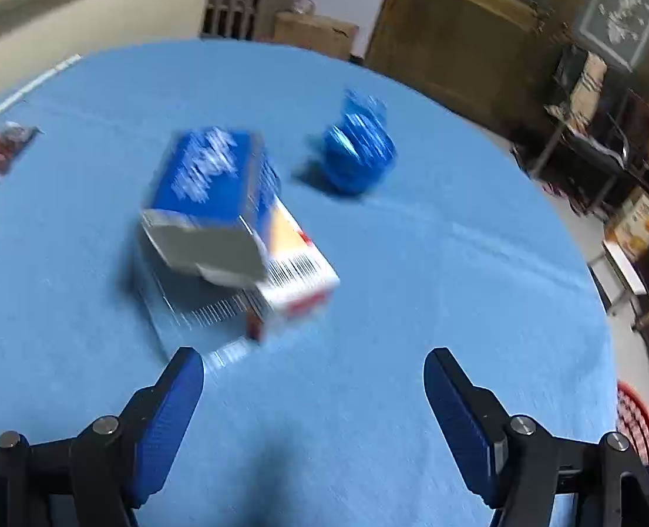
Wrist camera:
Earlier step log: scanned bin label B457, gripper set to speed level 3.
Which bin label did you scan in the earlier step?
B457

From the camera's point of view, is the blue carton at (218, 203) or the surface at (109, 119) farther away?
surface at (109, 119)

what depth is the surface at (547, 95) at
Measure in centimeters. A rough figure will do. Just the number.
199

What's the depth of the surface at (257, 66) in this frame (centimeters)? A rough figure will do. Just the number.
50

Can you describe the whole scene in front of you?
You are looking down at a round table covered with a blue cloth, with your two dark gripper fingers at the near edge. A few packages sit together on the table, with a shiny crumpled blue item beyond them. A chair, a cardboard box and other household things are in the background.

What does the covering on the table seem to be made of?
It seems to be made of fabric.

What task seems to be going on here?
Possibly picking up or sorting packages

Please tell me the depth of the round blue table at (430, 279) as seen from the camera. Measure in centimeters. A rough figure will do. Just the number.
28

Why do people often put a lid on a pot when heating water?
A lid keeps heat in, so the water boils sooner.

